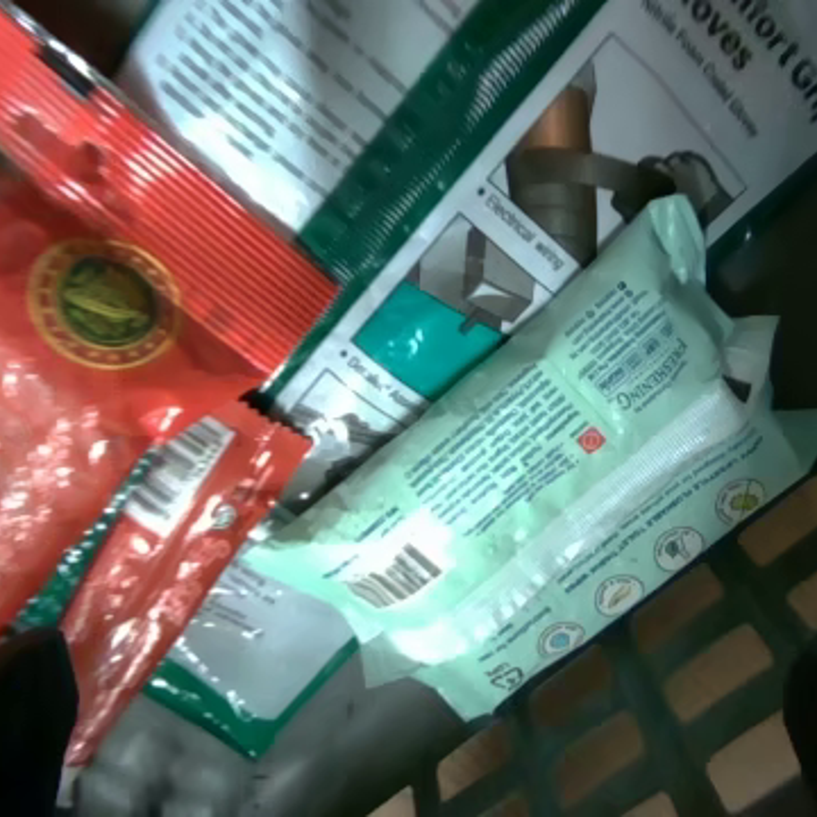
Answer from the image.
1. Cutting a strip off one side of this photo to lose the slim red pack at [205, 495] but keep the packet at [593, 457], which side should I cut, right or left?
left
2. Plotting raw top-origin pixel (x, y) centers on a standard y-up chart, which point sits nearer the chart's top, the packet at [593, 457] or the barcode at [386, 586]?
the barcode
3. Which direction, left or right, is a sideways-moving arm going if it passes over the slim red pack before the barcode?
right
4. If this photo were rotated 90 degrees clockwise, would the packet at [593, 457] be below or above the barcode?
below
